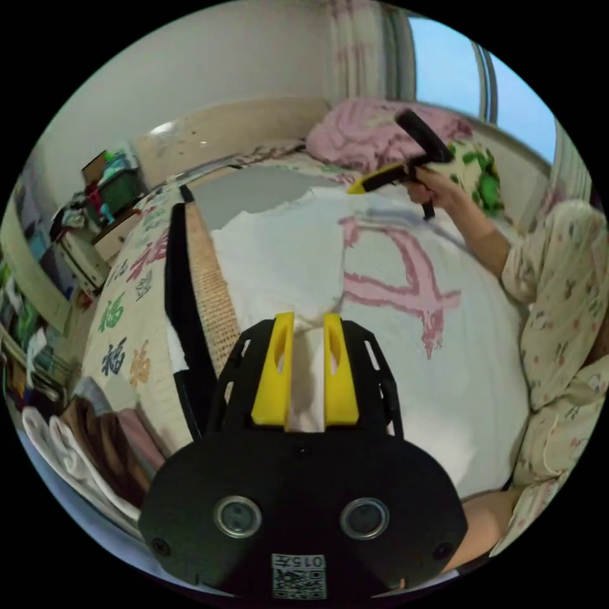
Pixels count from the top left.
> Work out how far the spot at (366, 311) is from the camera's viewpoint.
21.9 centimeters
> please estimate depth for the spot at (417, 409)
15.0 centimeters
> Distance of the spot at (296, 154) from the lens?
104.5 centimeters
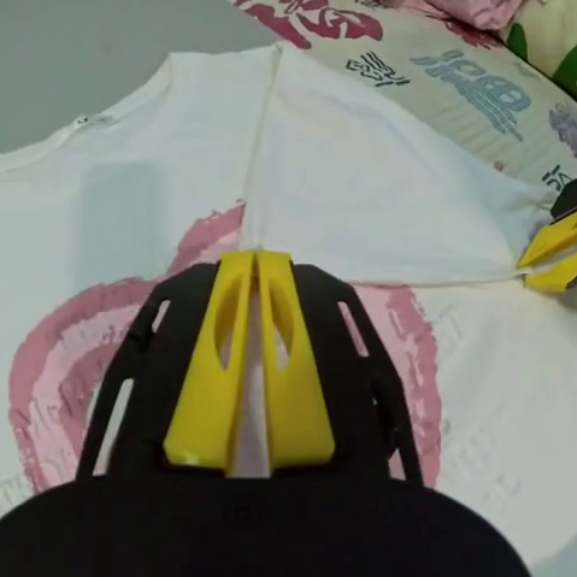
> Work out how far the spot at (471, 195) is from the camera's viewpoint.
25.3 centimeters
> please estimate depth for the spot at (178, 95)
25.7 centimeters
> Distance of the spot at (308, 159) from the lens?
24.4 centimeters
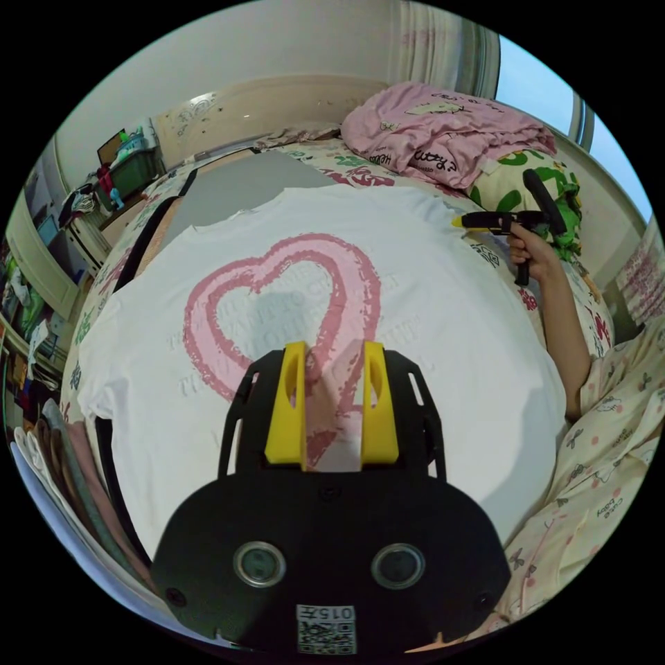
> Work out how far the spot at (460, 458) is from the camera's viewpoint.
13.9 centimeters
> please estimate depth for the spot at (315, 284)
22.7 centimeters
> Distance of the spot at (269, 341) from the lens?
19.4 centimeters
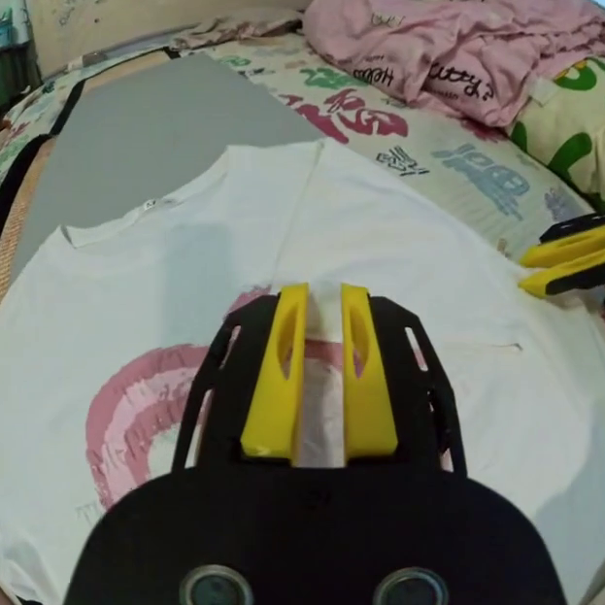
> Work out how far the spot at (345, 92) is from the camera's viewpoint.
43.1 centimeters
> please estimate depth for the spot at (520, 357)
18.3 centimeters
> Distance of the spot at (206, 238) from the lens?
23.5 centimeters
